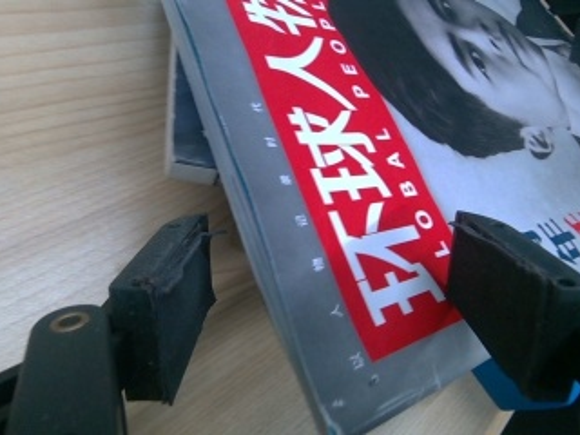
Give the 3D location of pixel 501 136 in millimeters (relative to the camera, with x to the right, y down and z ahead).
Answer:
(87, -33, 162)

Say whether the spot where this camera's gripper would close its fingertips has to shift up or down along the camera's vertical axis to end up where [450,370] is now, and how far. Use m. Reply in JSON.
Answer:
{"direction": "down", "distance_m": 0.032}

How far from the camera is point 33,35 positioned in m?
0.15

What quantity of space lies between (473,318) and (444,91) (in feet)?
0.35

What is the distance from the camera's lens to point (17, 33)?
0.15 m

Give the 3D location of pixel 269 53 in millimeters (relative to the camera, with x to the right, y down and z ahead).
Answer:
(-6, -50, 120)

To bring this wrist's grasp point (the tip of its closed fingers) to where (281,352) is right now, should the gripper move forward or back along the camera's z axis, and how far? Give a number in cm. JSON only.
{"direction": "forward", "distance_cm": 3.4}

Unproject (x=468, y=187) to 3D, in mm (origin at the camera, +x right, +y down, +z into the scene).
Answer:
(62, -10, 137)

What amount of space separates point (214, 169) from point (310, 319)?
0.144ft

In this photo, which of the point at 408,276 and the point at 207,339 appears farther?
the point at 207,339

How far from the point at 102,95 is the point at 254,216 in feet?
0.34

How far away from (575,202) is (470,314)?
0.368 ft

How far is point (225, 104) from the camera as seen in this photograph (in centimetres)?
10.3

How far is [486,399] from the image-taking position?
0.18 m

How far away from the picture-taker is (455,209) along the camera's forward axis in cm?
12.9

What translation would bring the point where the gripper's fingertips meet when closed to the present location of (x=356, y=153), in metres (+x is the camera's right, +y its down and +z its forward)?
(0.011, -0.027, 0.006)

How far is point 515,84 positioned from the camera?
7.40 inches

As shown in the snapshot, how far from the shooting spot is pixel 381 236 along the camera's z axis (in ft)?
0.36

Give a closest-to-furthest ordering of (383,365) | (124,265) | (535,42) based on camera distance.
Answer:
(383,365), (124,265), (535,42)

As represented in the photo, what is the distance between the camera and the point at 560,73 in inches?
8.39

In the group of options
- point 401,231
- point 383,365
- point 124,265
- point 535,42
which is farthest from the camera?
point 535,42

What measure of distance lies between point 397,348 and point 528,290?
0.04 meters

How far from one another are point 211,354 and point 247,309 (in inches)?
0.83

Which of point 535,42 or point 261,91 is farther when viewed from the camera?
point 535,42

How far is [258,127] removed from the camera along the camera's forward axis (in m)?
0.10

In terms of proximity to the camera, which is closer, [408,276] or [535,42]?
[408,276]

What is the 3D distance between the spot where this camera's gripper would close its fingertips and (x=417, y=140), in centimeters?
5.4
